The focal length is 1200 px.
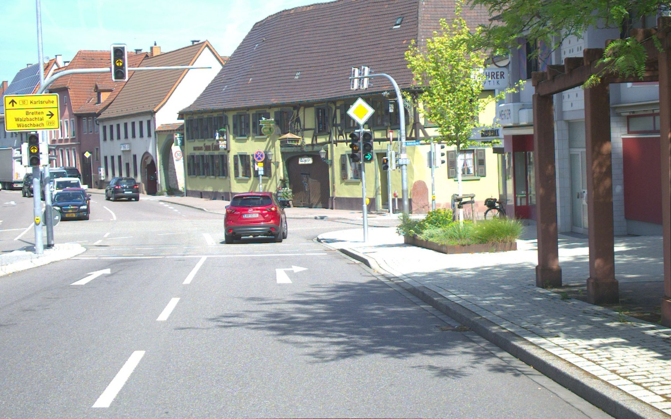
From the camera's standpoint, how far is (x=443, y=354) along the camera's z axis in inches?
448

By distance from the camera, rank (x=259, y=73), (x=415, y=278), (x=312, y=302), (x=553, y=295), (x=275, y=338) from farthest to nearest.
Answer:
(x=259, y=73), (x=415, y=278), (x=312, y=302), (x=553, y=295), (x=275, y=338)

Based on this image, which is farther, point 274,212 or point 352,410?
point 274,212

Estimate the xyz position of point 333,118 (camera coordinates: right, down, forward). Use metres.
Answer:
(-0.01, -4.87, 67.50)

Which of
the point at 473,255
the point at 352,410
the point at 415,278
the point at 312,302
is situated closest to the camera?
the point at 352,410

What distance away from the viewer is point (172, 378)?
31.8ft

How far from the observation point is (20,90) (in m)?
33.7

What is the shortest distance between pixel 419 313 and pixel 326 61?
55.7 metres

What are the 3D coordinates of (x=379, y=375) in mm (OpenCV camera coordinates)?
(391, 1429, 10110)

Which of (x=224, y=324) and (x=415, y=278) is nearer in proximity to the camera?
(x=224, y=324)

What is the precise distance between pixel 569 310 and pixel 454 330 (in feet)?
4.50

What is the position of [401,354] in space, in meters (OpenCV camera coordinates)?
(0.65, 1.42, 11.46)

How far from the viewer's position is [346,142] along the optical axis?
66976 mm

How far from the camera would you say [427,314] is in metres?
15.2

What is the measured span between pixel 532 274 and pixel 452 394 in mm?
10329

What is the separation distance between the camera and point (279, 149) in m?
64.3

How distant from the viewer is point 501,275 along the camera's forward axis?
2008 cm

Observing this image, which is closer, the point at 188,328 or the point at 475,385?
the point at 475,385

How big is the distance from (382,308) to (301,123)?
55508 mm

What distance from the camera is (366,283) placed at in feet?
66.7

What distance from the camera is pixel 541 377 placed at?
10076 millimetres

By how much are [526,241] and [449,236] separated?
167cm

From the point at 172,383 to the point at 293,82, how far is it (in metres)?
63.7
